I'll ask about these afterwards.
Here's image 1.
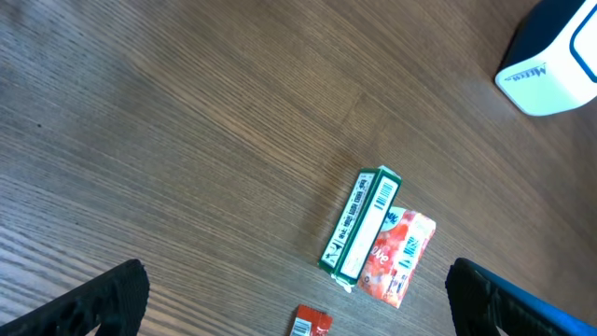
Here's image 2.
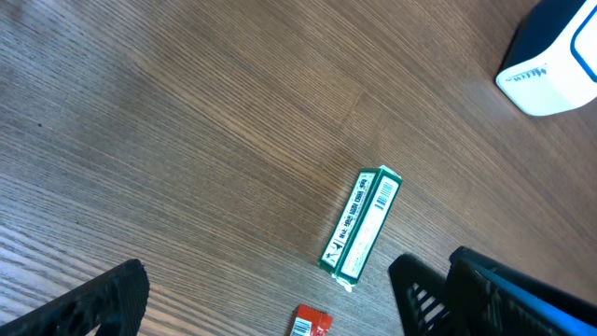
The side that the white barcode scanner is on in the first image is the right.
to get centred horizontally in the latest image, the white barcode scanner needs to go left.
